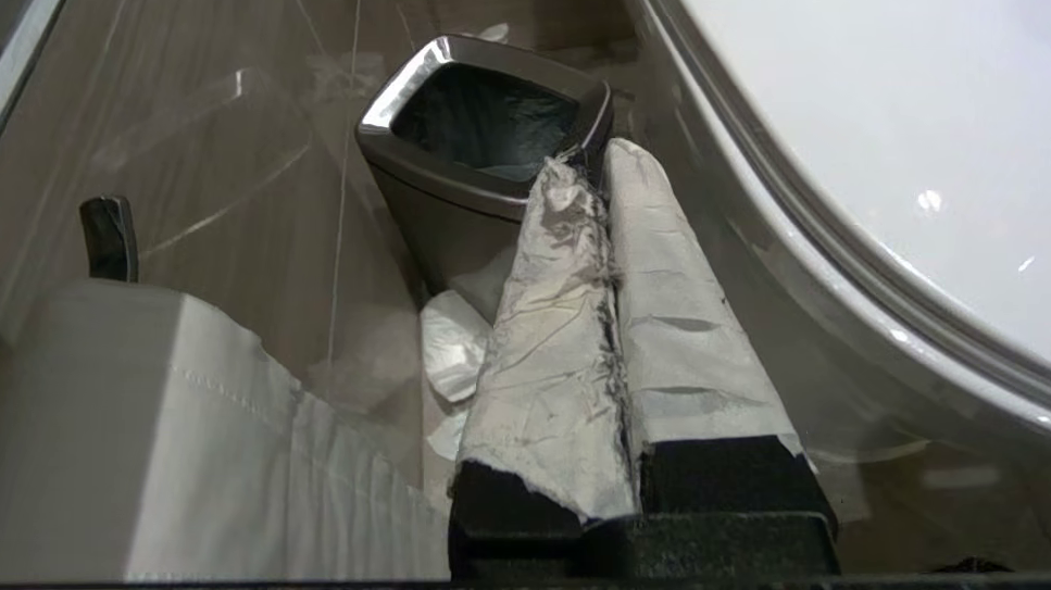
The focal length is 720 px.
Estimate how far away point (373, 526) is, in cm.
33.1
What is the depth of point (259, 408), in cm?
23.9
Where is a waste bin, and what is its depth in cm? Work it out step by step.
Location: (482, 108)
Opposite edges: (407, 242), (547, 59)
Apparent size = √((547 - 407)² + (242 - 59)²) = 230 px
True size ≈ 25.5 cm
Depth = focal length × true size / apparent size = 720 × 25.5 / 230 = 79.8 cm
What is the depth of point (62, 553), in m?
0.17
